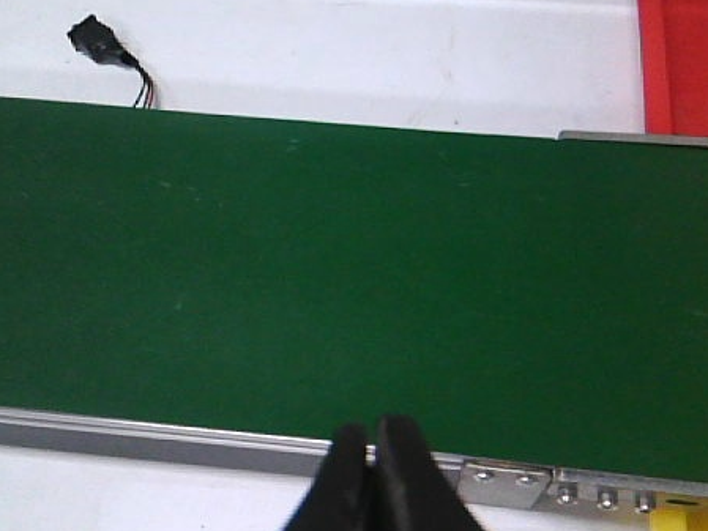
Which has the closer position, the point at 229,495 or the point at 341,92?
the point at 229,495

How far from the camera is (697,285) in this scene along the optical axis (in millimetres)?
315

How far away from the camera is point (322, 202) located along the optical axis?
34.2cm

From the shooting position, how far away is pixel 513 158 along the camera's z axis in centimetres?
34.6

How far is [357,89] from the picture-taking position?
1.498 ft

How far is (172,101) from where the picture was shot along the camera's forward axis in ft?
1.508

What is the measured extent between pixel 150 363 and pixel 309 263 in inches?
2.99

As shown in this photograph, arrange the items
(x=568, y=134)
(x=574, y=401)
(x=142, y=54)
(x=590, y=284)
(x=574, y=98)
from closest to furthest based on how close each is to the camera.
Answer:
1. (x=574, y=401)
2. (x=590, y=284)
3. (x=568, y=134)
4. (x=574, y=98)
5. (x=142, y=54)

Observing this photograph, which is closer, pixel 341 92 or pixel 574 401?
pixel 574 401

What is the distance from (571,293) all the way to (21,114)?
265 millimetres

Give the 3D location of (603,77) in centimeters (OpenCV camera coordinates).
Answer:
(14.4, -10.9, 44.9)

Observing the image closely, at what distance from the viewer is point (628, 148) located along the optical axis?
34.4 centimetres

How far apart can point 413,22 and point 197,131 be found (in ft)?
0.592

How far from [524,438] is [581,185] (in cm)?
11.6

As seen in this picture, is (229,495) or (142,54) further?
(142,54)

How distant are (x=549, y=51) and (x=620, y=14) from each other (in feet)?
0.170

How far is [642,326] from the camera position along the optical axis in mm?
308

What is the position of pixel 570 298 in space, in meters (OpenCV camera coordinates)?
(0.088, 0.014, 0.316)

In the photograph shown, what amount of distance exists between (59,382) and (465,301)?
16.6 centimetres

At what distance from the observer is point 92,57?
475 millimetres

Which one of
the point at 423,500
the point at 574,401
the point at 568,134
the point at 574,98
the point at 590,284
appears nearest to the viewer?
the point at 423,500

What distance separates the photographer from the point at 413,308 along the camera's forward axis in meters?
0.318

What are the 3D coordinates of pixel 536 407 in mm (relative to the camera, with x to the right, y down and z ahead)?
(70, 54, 296)
